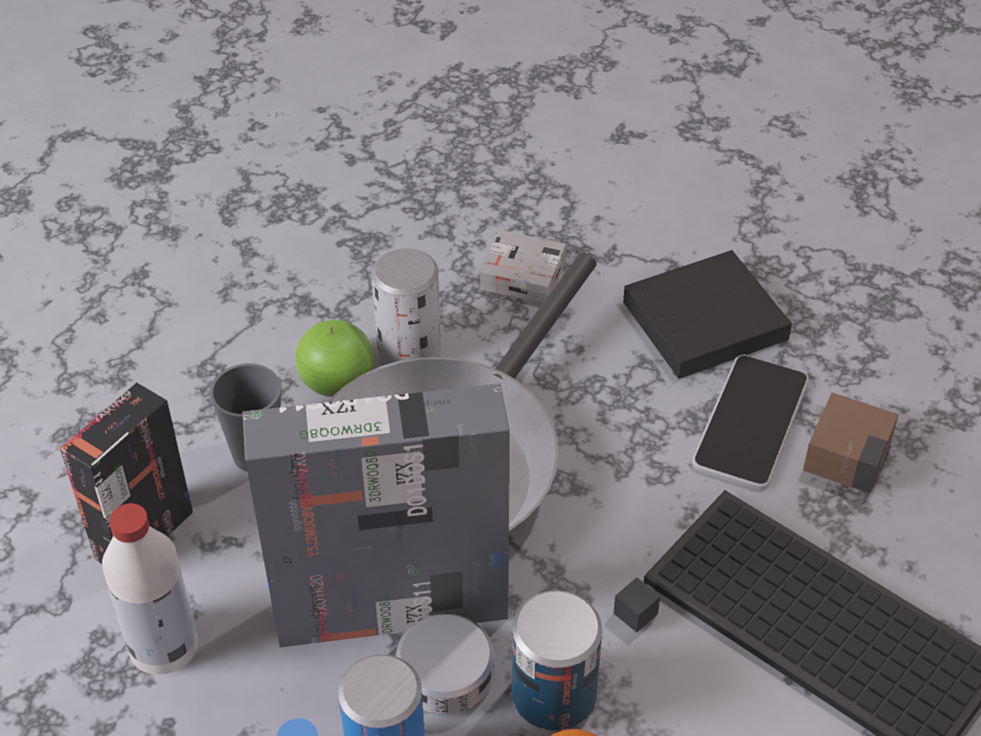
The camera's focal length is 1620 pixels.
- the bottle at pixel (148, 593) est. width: 0.06 m
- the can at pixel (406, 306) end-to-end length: 0.11 m
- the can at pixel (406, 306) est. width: 0.06 m
